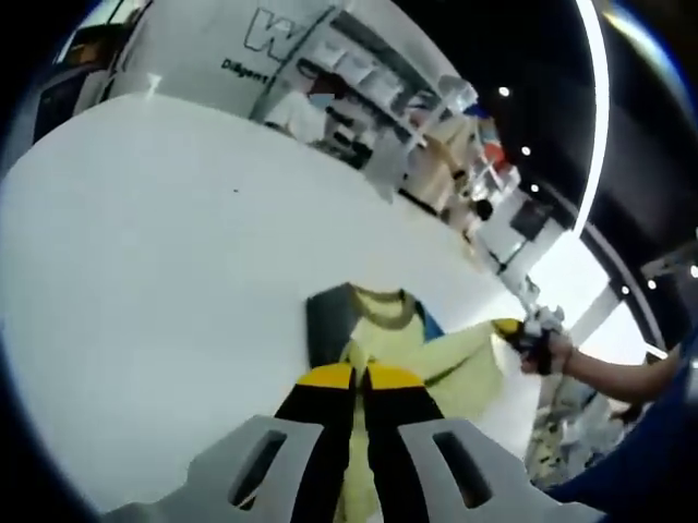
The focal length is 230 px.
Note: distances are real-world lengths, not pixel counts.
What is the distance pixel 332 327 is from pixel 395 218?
2.021 ft

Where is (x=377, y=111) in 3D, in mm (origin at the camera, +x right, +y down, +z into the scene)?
(283, -1830, 2413)

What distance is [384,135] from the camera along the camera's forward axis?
8.947 feet

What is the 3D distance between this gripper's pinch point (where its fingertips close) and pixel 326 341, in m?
0.086

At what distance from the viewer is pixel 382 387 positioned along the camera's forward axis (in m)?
0.083

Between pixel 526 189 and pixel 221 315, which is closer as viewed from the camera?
pixel 221 315

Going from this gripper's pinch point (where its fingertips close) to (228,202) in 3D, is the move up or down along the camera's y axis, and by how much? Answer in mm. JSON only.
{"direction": "up", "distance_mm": 134}

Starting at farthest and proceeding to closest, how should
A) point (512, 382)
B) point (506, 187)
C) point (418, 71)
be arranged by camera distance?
1. point (506, 187)
2. point (418, 71)
3. point (512, 382)

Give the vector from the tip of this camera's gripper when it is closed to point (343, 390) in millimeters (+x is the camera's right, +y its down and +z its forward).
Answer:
(-2, 0, -44)

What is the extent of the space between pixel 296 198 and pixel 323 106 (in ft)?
4.373

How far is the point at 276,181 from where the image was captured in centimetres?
43.2

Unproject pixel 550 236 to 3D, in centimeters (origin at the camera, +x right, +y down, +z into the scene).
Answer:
(444.5, -54.3, 386.2)

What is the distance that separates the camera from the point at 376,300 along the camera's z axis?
30.8 centimetres

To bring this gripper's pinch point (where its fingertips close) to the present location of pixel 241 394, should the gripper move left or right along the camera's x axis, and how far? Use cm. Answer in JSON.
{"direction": "left", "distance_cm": 8.0}

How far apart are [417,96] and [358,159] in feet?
4.717

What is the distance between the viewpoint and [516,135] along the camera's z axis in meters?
3.012

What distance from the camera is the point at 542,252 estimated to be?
3942 mm

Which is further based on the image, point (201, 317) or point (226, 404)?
point (201, 317)

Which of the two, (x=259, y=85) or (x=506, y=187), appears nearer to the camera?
(x=259, y=85)

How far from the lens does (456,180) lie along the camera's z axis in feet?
4.509

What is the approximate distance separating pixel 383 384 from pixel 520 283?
12.710 ft

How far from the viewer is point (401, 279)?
0.445 meters

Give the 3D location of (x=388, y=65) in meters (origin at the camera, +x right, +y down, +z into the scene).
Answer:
(0.399, -2.292, 1.986)

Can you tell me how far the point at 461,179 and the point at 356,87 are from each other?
1253 millimetres

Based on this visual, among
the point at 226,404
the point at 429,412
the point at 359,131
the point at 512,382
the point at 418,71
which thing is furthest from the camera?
the point at 359,131

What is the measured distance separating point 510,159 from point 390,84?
3.387 m

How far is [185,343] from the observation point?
0.132m
